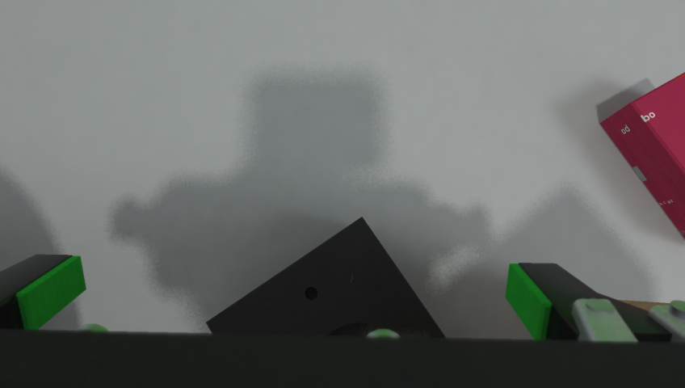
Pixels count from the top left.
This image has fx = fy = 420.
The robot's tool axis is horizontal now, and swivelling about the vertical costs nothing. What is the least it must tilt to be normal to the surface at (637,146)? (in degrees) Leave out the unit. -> 0
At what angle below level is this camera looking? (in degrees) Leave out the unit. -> 78
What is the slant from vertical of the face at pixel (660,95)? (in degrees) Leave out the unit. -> 90
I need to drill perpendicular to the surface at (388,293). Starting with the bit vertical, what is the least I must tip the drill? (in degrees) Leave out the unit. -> 0
